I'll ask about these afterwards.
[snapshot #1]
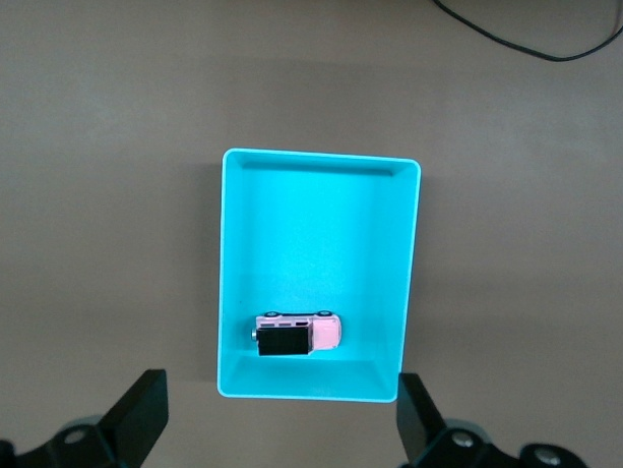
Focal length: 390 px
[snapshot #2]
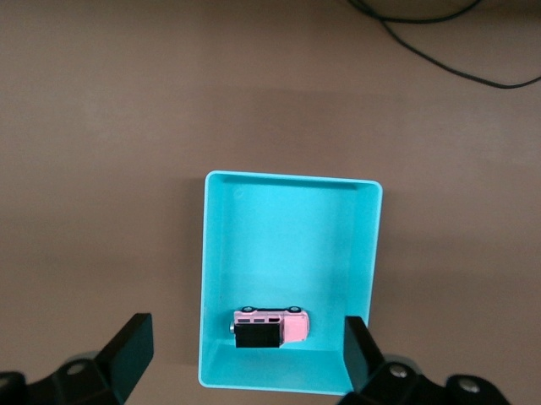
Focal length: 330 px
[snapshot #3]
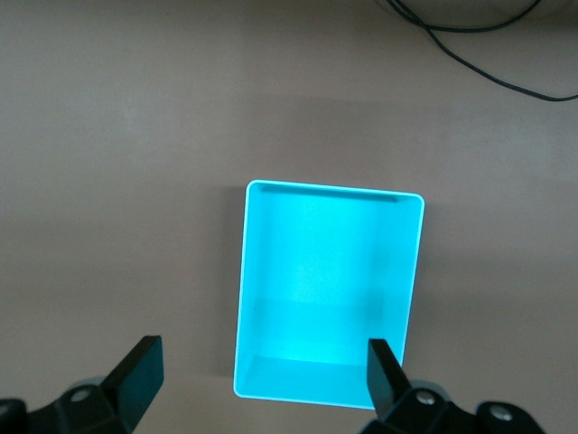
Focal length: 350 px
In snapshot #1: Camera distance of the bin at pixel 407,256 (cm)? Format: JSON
{"result_cm": 51.1}
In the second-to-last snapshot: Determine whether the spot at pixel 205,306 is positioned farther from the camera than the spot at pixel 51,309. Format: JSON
{"result": false}
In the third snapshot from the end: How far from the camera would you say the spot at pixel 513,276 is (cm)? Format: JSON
{"result_cm": 61.1}
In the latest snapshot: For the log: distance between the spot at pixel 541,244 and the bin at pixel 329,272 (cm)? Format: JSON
{"result_cm": 35.5}
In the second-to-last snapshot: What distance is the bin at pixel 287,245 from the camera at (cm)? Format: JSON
{"result_cm": 55.8}
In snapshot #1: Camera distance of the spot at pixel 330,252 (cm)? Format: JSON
{"result_cm": 59.6}
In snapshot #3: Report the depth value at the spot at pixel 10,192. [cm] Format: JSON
{"result_cm": 58.7}
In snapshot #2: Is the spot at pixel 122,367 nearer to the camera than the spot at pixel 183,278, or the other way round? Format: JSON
{"result": "spot at pixel 122,367"}
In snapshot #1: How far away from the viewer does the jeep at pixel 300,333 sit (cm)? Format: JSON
{"result_cm": 55.9}
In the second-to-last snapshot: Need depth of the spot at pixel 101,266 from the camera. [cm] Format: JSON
{"result_cm": 56.3}
